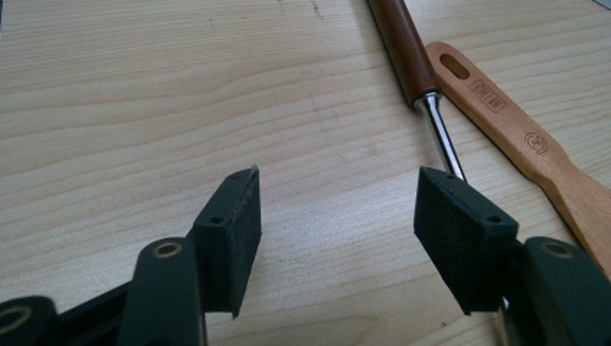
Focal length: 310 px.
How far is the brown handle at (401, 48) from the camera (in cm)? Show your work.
Actual span ≈ 1.6 cm
Edge pixels: (390, 53), (419, 42)
Span in the image = √((419 - 390)² + (53 - 42)²) = 31 px
Depth = focal length × actual span / span in the image = 310 × 1.6 / 31 = 16.0 cm
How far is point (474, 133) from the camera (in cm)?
16.5
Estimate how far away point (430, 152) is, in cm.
15.9
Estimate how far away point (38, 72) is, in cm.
15.6
